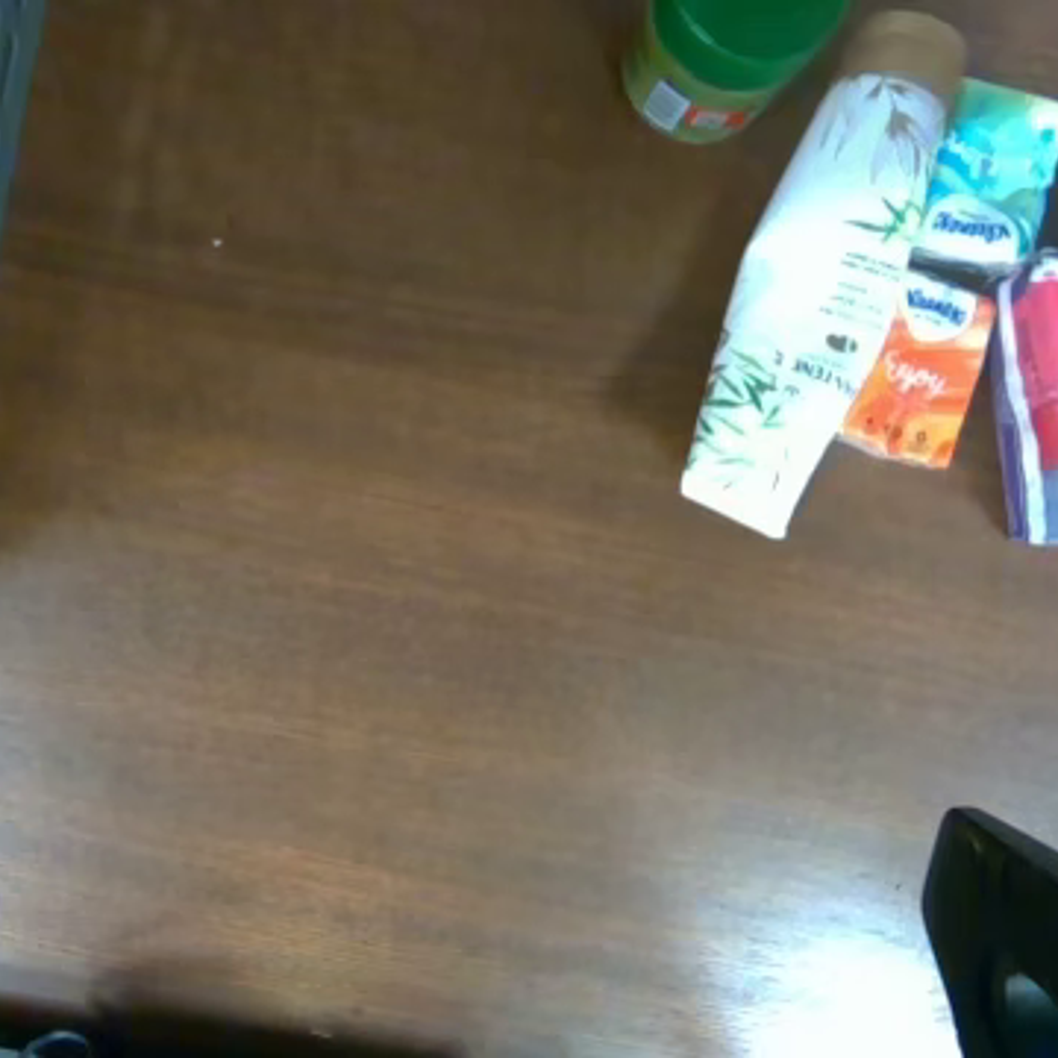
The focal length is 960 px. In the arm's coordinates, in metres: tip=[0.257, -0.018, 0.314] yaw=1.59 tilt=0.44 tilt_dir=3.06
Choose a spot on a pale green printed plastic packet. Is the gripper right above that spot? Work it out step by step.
Pale green printed plastic packet: at (1012, 127)
Spot straight below the gripper: (427, 593)
Offset right in the image ≈ 0.240 m
Offset up in the image ≈ 0.196 m
Image right, in the arm's axes = (cos(yaw), sin(yaw)) = (cos(1.59), sin(1.59)) = (-0.019, 1.000)
Image up, in the arm's axes = (-sin(yaw), cos(yaw)) = (-1.000, -0.019)
Move = offset right × image right + offset up × image up = 0.240 × (-0.019, 1.000) + 0.196 × (-1.000, -0.019) = (-0.201, 0.236) m
Target = tip + move = (0.257, -0.018) + (-0.201, 0.236) = (0.056, 0.218) m
Distance to move = √((-0.201)² + 0.236²) = 0.310 m
Lined up (within 0.02 m)? 0.310 ≥ 0.02, so no
